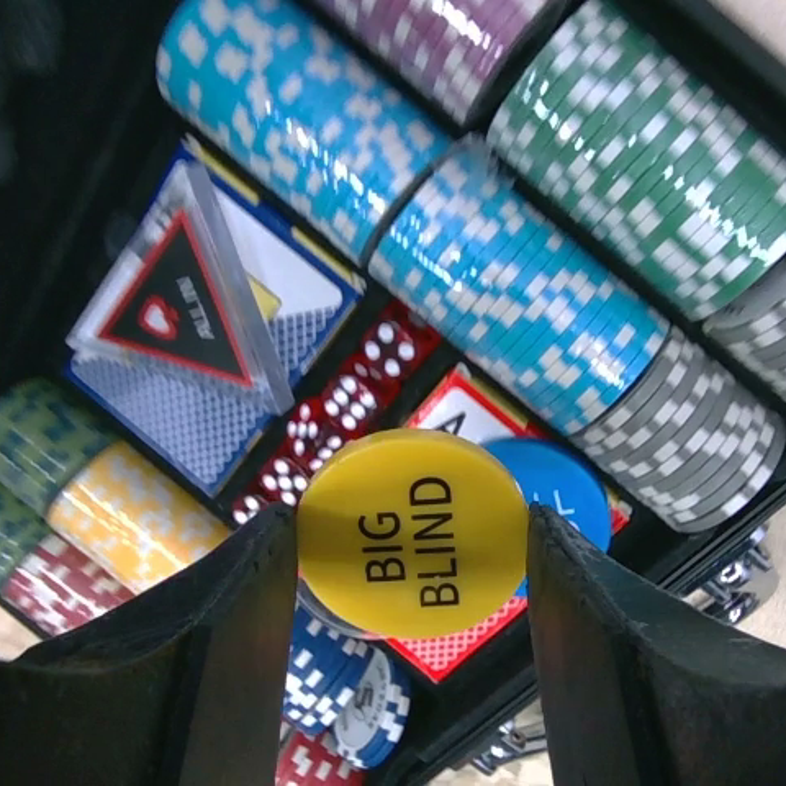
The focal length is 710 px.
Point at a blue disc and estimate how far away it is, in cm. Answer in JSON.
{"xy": [557, 483], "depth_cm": 19.2}
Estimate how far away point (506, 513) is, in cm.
14.5
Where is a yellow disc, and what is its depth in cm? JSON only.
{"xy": [413, 506], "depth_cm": 14.6}
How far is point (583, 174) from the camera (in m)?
0.155
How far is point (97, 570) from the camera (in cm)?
24.8
